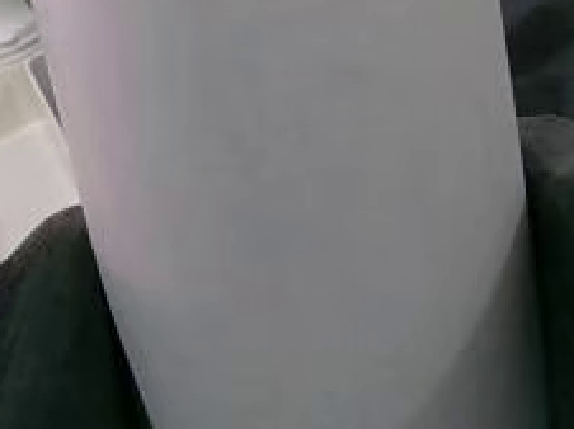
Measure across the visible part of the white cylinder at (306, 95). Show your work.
Physical size ~ 3.2 cm
Endpoints: (74, 156), (501, 44)
Apparent size = sqrt((501 - 74)**2 + (156 - 44)**2) = 441 px
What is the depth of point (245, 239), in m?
0.070
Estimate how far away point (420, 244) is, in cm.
7.1
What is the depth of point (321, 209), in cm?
6.9
